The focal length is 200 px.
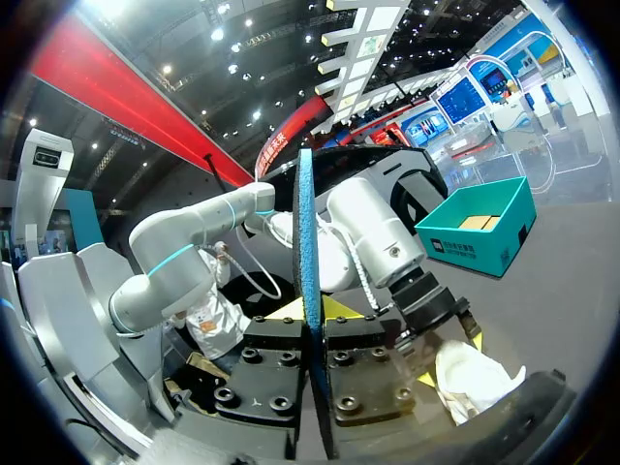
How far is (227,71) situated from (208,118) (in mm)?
1572

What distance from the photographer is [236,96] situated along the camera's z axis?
472.7cm

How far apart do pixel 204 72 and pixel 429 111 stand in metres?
7.411

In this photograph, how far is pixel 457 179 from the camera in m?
4.662

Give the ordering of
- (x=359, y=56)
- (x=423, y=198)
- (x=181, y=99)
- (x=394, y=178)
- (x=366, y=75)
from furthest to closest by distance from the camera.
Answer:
(x=366, y=75) → (x=359, y=56) → (x=181, y=99) → (x=394, y=178) → (x=423, y=198)

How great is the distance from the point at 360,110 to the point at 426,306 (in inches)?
321.47

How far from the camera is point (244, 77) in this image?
4278 mm

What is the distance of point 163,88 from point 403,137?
7.453 m

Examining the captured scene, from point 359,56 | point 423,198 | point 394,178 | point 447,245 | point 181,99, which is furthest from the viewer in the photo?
point 359,56

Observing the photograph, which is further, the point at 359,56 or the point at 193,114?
the point at 359,56

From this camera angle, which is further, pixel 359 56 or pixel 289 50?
pixel 359 56

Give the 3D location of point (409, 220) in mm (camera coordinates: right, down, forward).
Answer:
(1344, -43, 2705)

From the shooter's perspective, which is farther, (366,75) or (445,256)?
(366,75)

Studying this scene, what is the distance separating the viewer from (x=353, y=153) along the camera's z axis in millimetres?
2743

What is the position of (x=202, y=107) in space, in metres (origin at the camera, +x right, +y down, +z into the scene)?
(-3.087, -3.219, 4.409)

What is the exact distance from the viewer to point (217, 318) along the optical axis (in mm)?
1039

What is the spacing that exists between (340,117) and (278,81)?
268.4 centimetres

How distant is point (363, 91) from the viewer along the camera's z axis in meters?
6.436

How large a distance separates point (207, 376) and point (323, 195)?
2.478m

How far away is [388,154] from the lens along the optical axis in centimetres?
276.9

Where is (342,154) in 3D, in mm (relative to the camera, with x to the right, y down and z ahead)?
(388, -962, 2743)

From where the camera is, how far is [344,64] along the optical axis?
199.45 inches

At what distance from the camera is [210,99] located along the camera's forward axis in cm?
433.8
